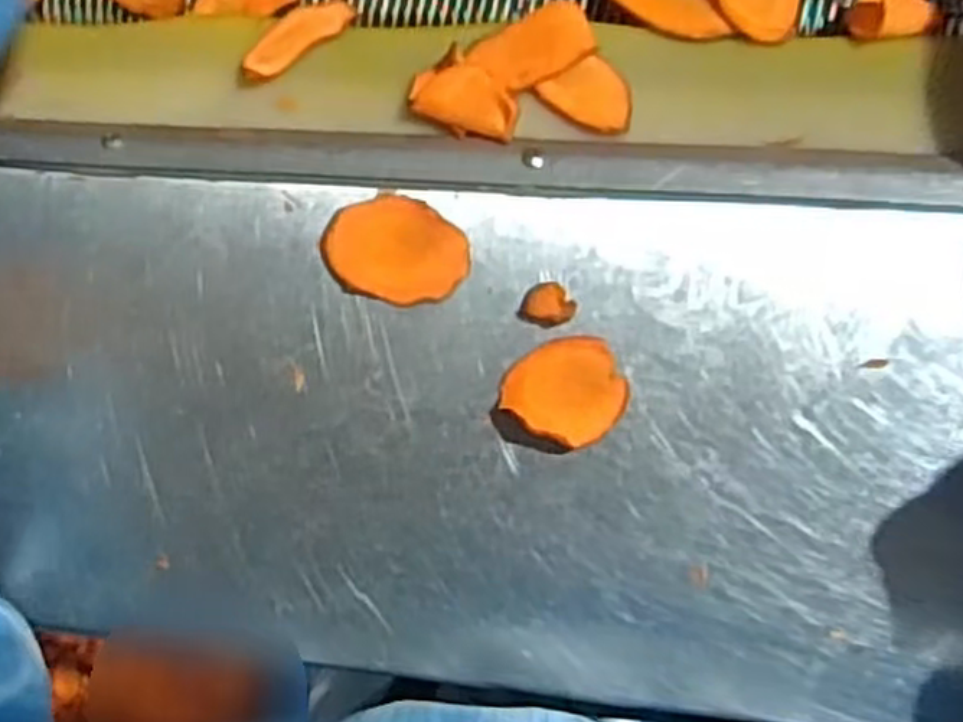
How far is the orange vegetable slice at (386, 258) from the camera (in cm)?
37.3
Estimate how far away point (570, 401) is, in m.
0.352
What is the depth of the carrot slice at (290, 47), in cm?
40.3
